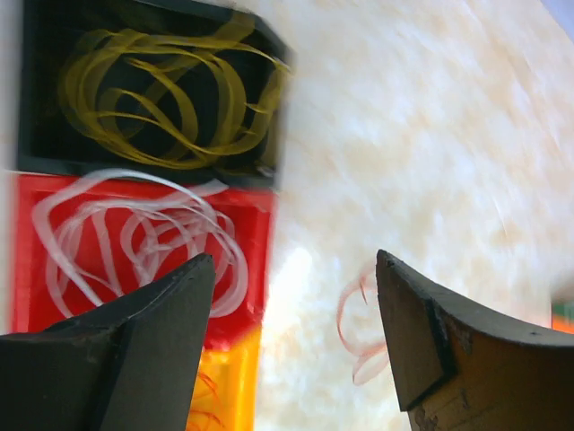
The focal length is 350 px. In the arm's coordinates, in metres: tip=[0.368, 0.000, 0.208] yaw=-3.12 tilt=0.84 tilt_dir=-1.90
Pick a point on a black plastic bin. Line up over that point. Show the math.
Black plastic bin: pixel (52, 147)
Where the gripper would land: (230, 223)
Error right in the picture: about -0.120 m
Error up in the picture: about 0.058 m
Picture right, in the arm's axes = (cos(yaw), sin(yaw)) = (cos(-3.12), sin(-3.12)) = (-1.000, -0.022)
Picture up, in the arm's axes = (-sin(yaw), cos(yaw)) = (0.022, -1.000)
Move = error right * picture right + error up * picture up = -0.120 * (-1.000, -0.022) + 0.058 * (0.022, -1.000) = (0.121, -0.055) m
Goal = tip + move = (0.368, 0.000) + (0.121, -0.055) = (0.489, -0.055) m
Length of the move = sqrt(0.121^2 + (-0.055)^2) = 0.133 m
Already lined up (within 0.02 m)? 0.133 >= 0.02, so no
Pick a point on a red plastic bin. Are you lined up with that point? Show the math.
Red plastic bin: pixel (231, 204)
Where the gripper would land: (230, 223)
Error right in the picture: about -0.007 m
Error up in the picture: about 0.019 m
Picture right, in the arm's axes = (cos(yaw), sin(yaw)) = (cos(-3.12), sin(-3.12)) = (-1.000, -0.022)
Picture up, in the arm's axes = (-sin(yaw), cos(yaw)) = (0.022, -1.000)
Move = error right * picture right + error up * picture up = -0.007 * (-1.000, -0.022) + 0.019 * (0.022, -1.000) = (0.007, -0.019) m
Goal = tip + move = (0.368, 0.000) + (0.007, -0.019) = (0.375, -0.019) m
Length of the move = sqrt(0.007^2 + (-0.019)^2) = 0.02025 m
Lined up (within 0.02 m)? 0.02025 >= 0.02, so no
